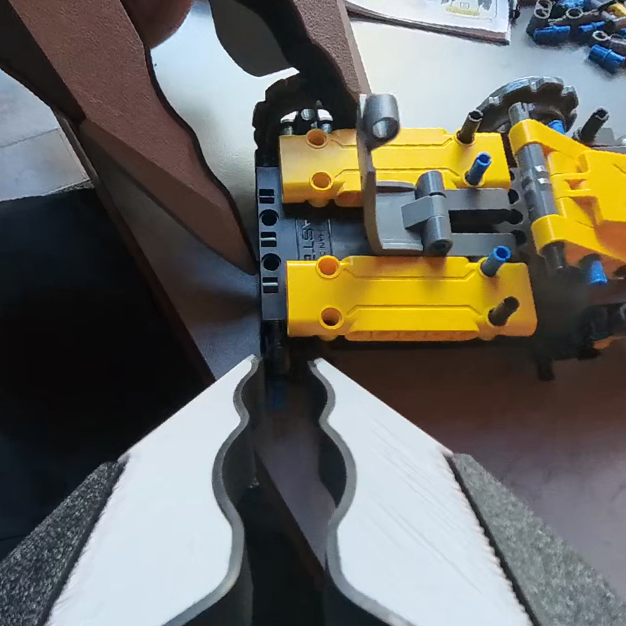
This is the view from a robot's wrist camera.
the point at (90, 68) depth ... 14 cm.
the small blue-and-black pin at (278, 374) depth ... 15 cm.
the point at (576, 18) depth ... 28 cm.
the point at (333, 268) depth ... 15 cm.
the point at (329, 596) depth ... 7 cm.
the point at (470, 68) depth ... 26 cm.
